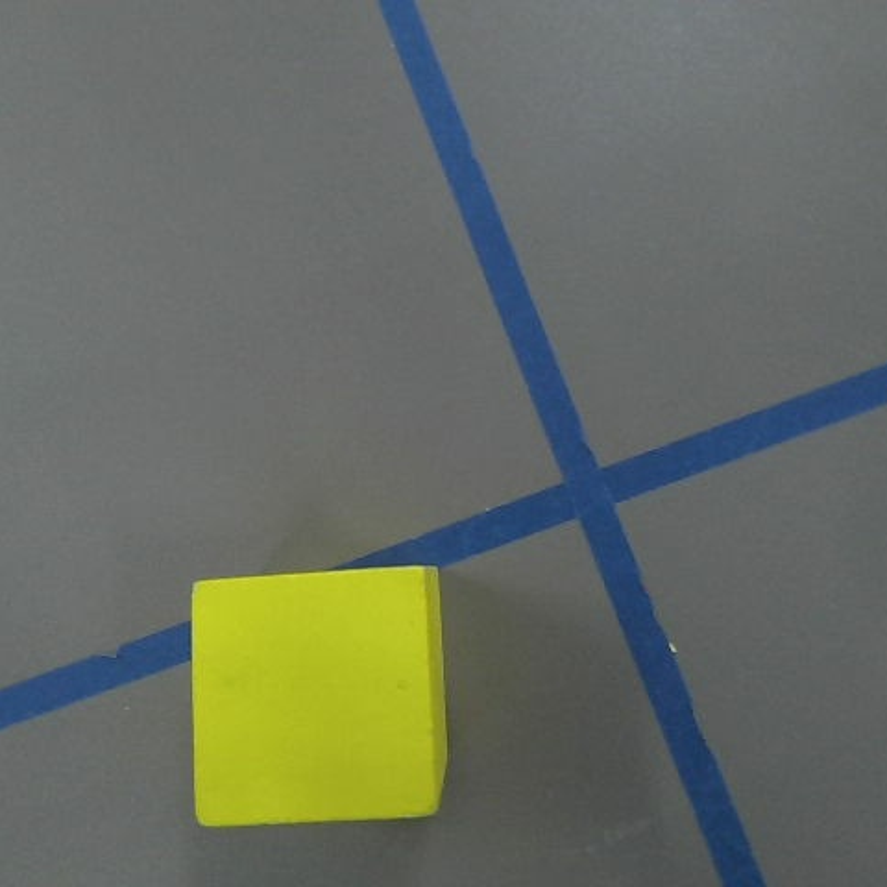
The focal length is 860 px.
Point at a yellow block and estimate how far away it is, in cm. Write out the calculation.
Location: (316, 666)
Edges: (312, 573), (323, 820)
Apparent size = √((323 − 312)² + (820 − 573)²) = 247 px
True size ≈ 5.0 cm
Distance = focal length × true size ÷ apparent size = 860 × 5.0 ÷ 247 = 17.4 cm
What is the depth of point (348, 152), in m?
0.241
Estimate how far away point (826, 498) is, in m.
0.222
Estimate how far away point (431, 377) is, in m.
0.231
